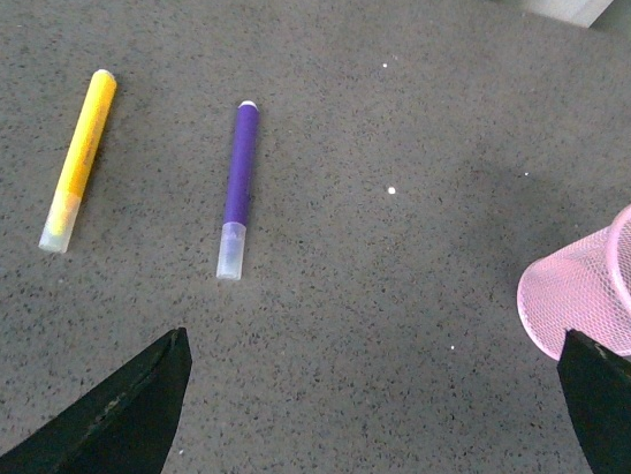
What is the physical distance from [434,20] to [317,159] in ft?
0.65

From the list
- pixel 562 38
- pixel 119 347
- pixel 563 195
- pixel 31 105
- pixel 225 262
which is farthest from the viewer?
pixel 562 38

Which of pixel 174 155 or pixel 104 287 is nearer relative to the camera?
pixel 104 287

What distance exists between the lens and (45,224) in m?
0.28

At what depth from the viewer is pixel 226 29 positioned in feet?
1.24

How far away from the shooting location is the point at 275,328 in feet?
0.94

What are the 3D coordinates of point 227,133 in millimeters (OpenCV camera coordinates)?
(-64, -75, 339)

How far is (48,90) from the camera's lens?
327 mm

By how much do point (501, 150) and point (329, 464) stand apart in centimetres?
27.5

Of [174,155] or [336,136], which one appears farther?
[336,136]

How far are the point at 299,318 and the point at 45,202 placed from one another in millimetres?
177

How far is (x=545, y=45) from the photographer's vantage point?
43.9 centimetres

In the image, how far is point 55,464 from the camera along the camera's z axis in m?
0.06

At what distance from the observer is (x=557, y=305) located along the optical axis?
0.934 feet

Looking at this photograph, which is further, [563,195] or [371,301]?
[563,195]

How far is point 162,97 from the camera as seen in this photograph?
0.34 m

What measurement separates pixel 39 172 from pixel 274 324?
181 mm

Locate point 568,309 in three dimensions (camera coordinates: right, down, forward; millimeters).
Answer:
(156, 45, 276)

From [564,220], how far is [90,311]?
13.65 inches

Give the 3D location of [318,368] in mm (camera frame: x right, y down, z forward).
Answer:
(2, 81, 281)

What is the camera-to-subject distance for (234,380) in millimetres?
270

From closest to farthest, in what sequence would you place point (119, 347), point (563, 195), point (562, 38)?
point (119, 347) → point (563, 195) → point (562, 38)

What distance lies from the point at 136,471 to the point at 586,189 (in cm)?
40.1
